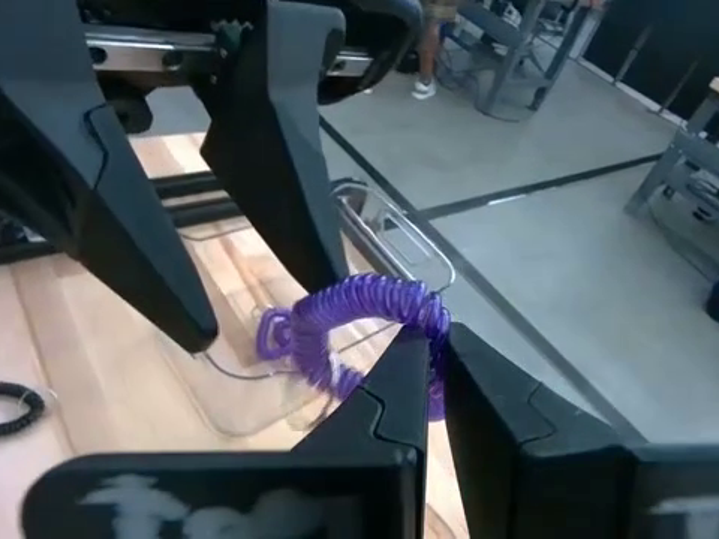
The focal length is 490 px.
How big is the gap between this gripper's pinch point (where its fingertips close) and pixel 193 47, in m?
0.104

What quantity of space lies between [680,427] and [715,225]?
176.2cm

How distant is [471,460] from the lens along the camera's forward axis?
0.081 meters

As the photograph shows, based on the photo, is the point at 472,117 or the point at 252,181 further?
the point at 472,117

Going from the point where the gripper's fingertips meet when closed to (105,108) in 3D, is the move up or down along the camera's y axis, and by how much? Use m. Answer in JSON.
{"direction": "up", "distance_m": 0.050}

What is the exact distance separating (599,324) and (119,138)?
7.401 feet

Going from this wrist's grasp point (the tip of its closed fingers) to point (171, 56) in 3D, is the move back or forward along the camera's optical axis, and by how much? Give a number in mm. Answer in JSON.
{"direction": "forward", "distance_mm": 24}

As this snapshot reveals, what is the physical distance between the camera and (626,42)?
4251mm

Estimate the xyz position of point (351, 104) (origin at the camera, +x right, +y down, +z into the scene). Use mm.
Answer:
(-45, -1014, 2987)

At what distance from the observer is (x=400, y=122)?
2.962 meters

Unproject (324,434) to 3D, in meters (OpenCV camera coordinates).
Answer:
(-0.004, 0.021, 0.061)

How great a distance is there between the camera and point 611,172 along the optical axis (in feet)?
10.561

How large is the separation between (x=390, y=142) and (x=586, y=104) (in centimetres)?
237.9

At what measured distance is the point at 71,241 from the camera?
0.107 m

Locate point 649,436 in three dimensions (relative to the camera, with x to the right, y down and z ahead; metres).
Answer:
(1.043, 0.601, 1.669)

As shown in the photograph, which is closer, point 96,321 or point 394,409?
point 394,409

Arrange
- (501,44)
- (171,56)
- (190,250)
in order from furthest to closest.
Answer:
(501,44), (190,250), (171,56)

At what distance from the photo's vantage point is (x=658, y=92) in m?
4.159

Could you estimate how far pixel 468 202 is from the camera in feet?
8.194

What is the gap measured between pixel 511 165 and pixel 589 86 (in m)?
2.307

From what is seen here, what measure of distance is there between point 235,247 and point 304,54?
46.7 cm

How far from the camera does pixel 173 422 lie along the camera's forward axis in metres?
0.414

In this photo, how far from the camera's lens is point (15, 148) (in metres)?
0.107

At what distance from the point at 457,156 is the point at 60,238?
2891 millimetres

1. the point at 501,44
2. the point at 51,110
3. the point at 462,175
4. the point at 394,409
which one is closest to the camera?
the point at 394,409

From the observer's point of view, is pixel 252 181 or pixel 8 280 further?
pixel 8 280

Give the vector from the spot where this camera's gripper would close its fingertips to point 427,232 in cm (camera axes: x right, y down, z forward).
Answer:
(29.8, -18.7, 211.8)
